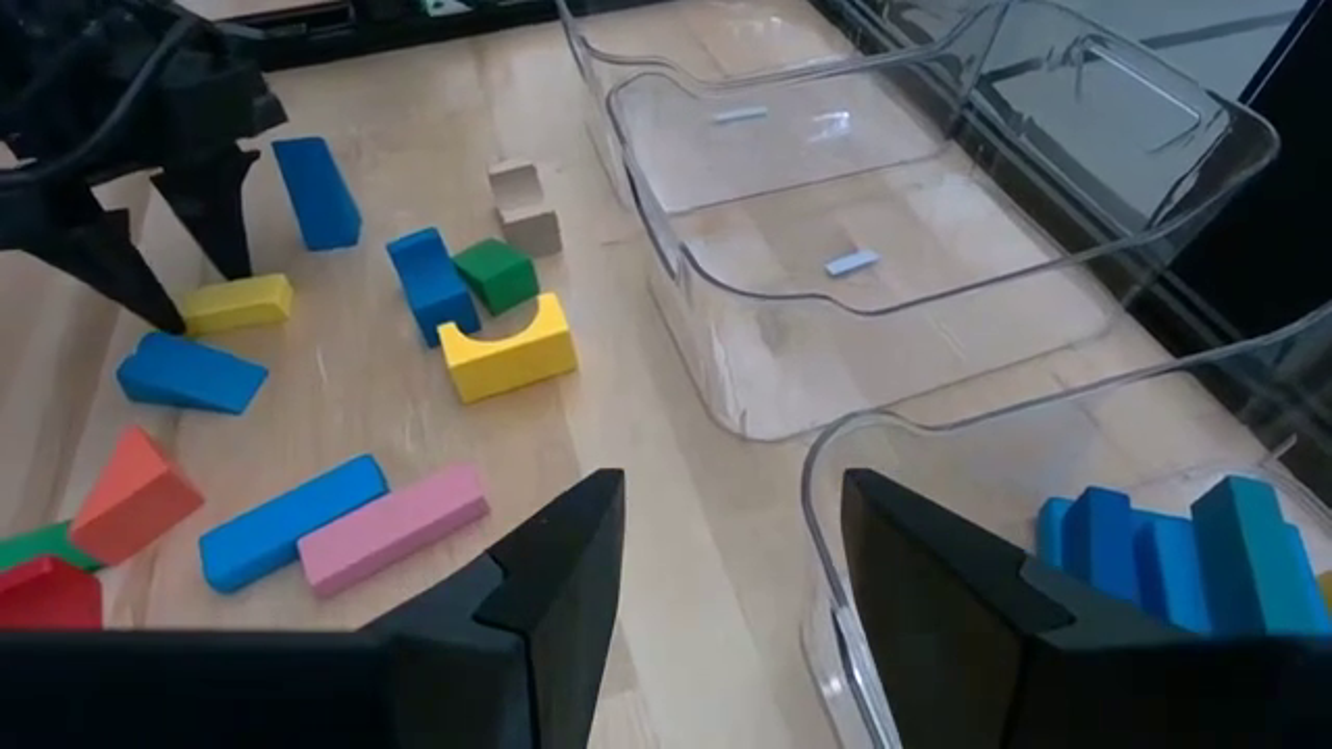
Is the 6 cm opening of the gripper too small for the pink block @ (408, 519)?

nope

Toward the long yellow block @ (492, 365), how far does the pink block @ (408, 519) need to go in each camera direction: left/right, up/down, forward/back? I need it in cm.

right 2.4; up 6.5; forward 4.1

